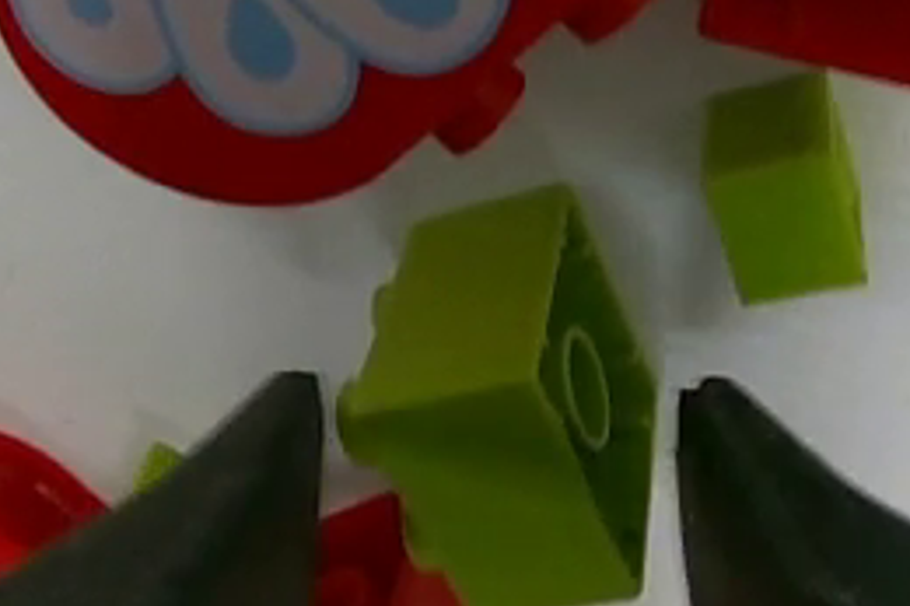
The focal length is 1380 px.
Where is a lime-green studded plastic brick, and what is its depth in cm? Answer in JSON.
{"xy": [502, 397], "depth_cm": 12.7}
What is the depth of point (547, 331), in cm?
13.8
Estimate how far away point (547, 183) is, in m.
0.15
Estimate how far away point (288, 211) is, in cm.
15.7
